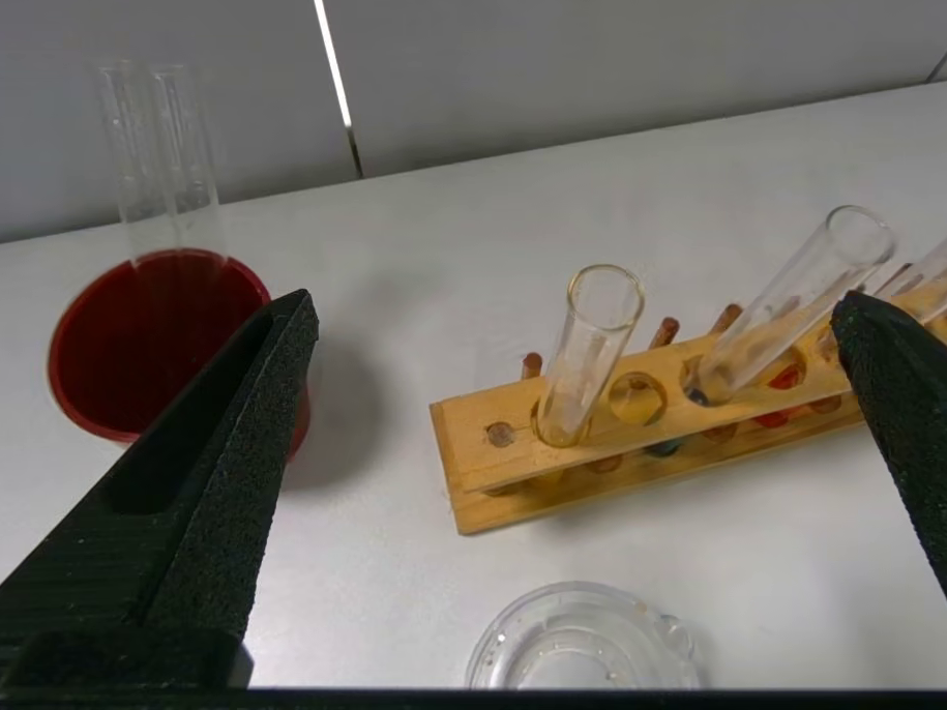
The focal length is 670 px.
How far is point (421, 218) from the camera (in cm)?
39.6
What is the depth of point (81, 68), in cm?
30.4
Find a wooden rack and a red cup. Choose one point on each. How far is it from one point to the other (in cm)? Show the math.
Wooden rack: at (514, 478), depth ≈ 23.8 cm
Red cup: at (156, 315), depth ≈ 28.1 cm
Gap across the image ≈ 16.3 cm
Depth gap = 28.1 - 23.8 = 4.3 cm
Total distance = √(gap across the image² + depth gap²) = √(16.3² + 4.3²) = 16.9 cm
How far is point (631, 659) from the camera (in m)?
0.289
